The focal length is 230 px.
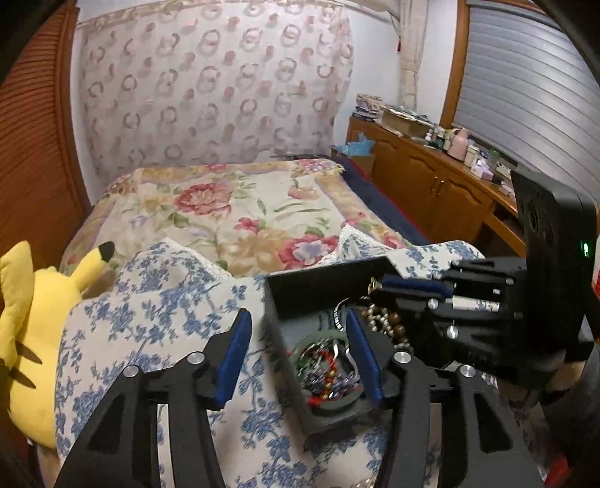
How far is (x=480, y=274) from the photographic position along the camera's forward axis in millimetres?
139

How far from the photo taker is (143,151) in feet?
4.657

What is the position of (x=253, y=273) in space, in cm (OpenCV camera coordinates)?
(-12.6, 4.8, 61.6)

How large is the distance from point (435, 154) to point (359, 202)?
0.759m

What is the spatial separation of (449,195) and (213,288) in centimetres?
143.6

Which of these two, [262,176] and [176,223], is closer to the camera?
[176,223]

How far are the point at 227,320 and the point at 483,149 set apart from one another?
1.931 metres

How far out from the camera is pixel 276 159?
1.945 m

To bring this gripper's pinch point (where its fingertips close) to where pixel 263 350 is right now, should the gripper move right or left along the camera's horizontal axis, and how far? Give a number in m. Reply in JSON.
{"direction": "left", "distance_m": 0.034}

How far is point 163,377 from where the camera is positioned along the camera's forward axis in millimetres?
67

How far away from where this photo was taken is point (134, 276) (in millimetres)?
482

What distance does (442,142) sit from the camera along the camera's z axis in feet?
4.527

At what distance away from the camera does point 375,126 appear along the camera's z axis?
64.33 inches

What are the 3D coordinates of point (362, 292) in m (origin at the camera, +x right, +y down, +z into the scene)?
(0.067, 0.039, 0.239)

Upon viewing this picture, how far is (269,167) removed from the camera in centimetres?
120.2

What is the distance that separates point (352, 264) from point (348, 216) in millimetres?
737

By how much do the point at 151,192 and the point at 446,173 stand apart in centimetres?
164.3

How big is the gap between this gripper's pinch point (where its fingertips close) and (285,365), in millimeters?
58

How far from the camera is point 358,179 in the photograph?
1.199m

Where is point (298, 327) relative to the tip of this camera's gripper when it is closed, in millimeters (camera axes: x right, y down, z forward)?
(-1, 35, 87)

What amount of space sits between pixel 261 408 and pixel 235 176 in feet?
3.658

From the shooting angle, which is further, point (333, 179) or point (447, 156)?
point (447, 156)

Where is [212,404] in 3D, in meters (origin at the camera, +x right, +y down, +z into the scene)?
(-0.029, 0.050, 0.062)

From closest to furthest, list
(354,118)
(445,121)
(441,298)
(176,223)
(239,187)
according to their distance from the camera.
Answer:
1. (441,298)
2. (176,223)
3. (239,187)
4. (445,121)
5. (354,118)

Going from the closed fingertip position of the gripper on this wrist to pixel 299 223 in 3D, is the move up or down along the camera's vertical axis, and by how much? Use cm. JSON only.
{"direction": "up", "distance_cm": 15.2}

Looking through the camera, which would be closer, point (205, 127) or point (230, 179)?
point (230, 179)

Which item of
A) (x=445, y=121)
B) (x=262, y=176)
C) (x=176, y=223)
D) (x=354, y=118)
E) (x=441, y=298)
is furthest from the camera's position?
(x=354, y=118)
